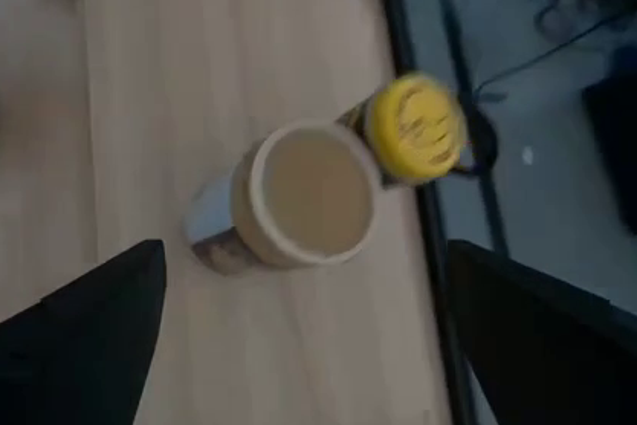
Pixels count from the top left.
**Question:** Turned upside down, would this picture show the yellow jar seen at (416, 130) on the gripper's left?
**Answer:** yes

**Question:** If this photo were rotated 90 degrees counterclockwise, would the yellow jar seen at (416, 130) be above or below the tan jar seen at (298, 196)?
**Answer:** above

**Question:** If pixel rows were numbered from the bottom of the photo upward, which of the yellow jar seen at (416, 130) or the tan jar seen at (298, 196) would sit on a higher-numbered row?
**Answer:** the yellow jar

